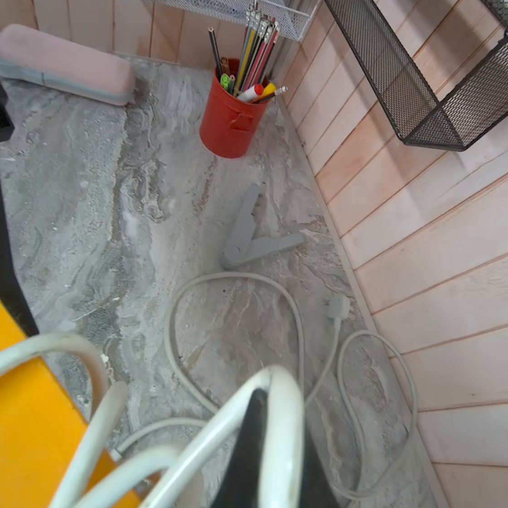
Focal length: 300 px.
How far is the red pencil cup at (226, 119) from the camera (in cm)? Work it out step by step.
Actual span ≈ 8.5 cm
Endpoints: (205, 109), (254, 133)
Apparent span = √((254 − 205)² + (133 − 109)²) = 55 px
Distance = focal length × actual span ÷ apparent span = 300 × 8.5 ÷ 55 = 46.4 cm
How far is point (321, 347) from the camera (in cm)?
43.5
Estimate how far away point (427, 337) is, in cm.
45.2
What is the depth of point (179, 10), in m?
0.570
